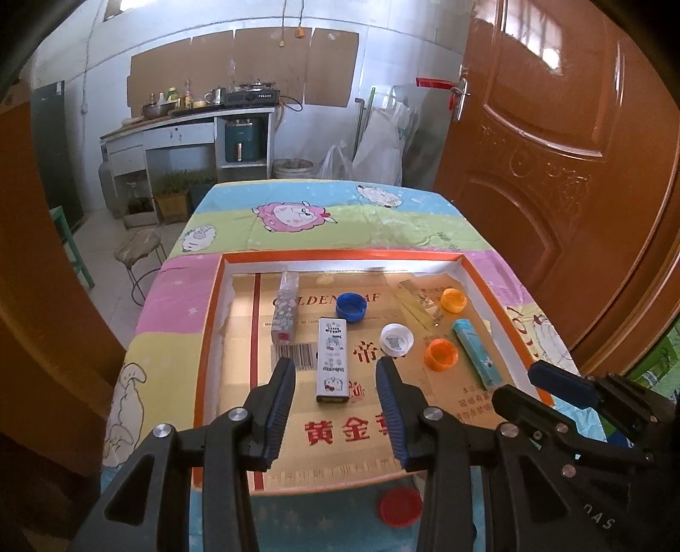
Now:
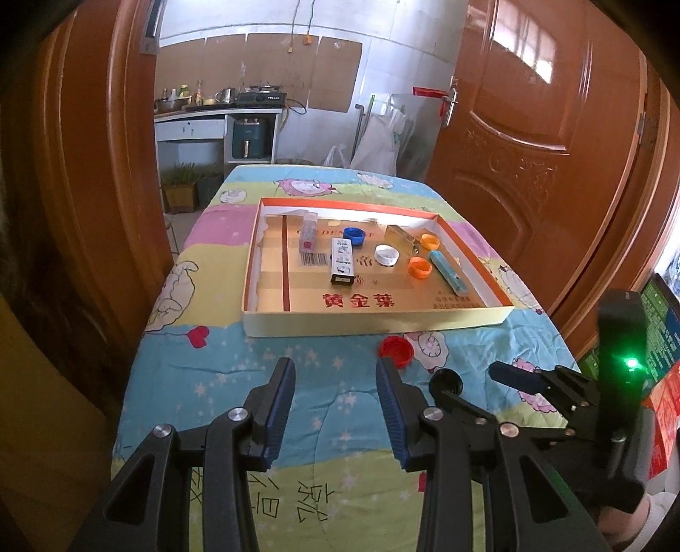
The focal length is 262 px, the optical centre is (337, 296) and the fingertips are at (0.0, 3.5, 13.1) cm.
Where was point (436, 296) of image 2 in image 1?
[460, 399]
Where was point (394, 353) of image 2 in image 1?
[399, 511]
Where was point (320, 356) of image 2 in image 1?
[303, 518]
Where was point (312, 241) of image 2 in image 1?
[289, 331]
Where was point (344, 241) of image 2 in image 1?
[336, 324]
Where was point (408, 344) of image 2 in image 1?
[418, 493]
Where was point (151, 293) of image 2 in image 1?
[100, 414]
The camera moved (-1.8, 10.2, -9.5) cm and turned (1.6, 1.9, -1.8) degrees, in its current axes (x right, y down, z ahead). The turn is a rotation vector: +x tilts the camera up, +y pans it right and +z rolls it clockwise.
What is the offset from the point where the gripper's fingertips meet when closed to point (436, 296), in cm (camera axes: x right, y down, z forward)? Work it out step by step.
In image 1: (460, 399)
Lens distortion: too large to triangulate
Estimated depth ≈ 30.0 cm
Right of the camera ≈ 12.0 cm
Down from the camera ≈ 0.0 cm
Offset = (right, down, depth) - fingertips = (12.0, 0.0, 30.0) - (0.0, 3.5, 13.1) = (12.0, -3.5, 16.9) cm
Between the fingers? no
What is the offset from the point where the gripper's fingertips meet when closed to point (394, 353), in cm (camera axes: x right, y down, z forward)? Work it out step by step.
In image 1: (399, 511)
Lens distortion: too large to triangulate
Estimated depth ≈ 22.4 cm
Right of the camera ≈ 5.0 cm
Down from the camera ≈ 5.0 cm
Offset = (right, down, depth) - fingertips = (5.0, 5.0, 22.4) - (0.0, 3.5, 13.1) = (5.0, 1.5, 9.3) cm
Between the fingers? no
